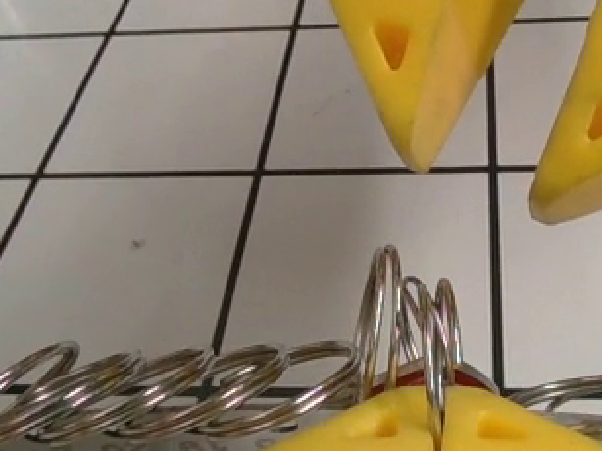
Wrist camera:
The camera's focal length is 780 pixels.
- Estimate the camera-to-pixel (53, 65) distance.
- 41.4 cm
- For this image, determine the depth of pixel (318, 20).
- 40.0 cm
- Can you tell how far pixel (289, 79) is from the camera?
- 37.5 cm
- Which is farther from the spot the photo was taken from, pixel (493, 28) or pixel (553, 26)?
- pixel (553, 26)
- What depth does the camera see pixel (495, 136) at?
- 32.7 cm
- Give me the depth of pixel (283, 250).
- 31.1 cm
